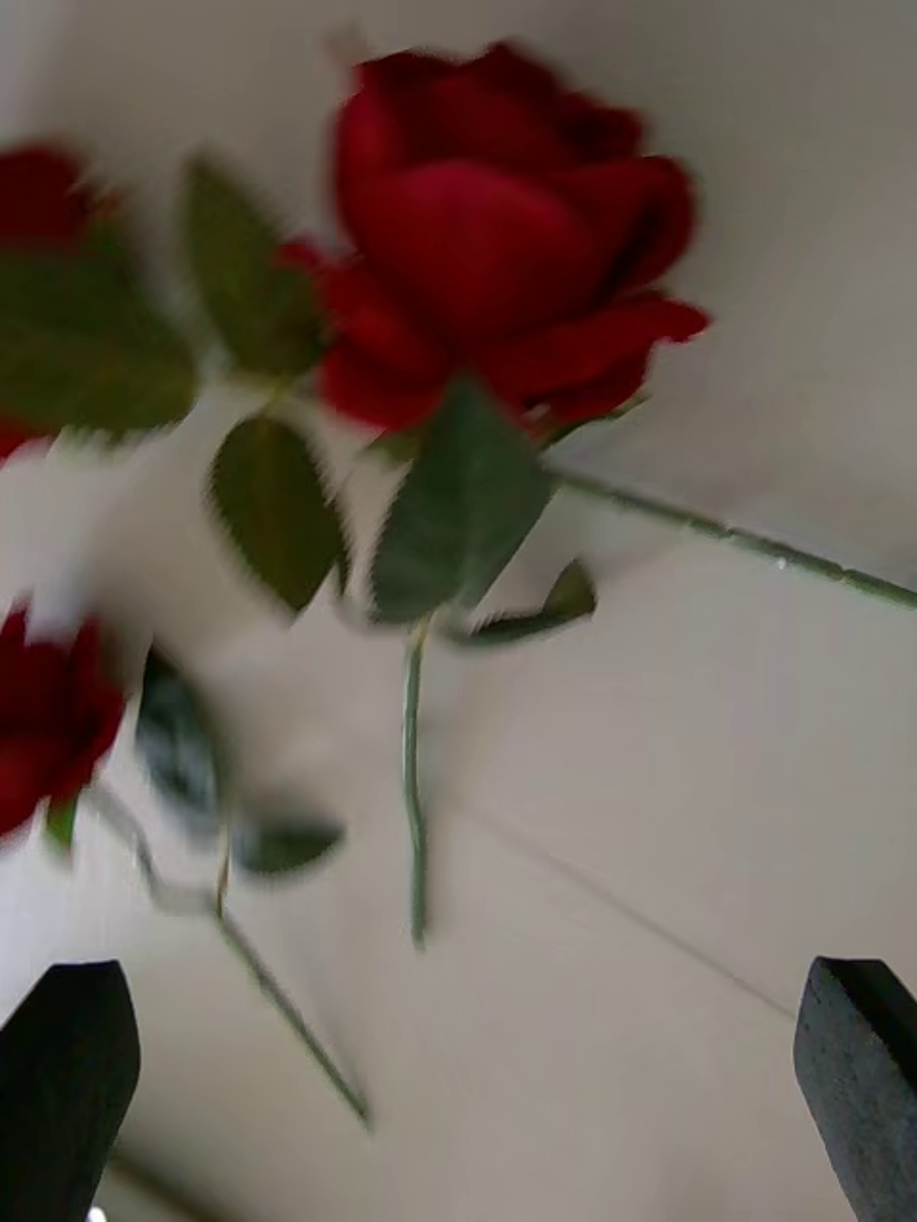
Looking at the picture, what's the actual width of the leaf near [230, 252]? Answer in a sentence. My estimate is 2.3 cm.
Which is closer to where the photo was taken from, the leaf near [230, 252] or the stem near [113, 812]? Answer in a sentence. Pretty sure it's the leaf.
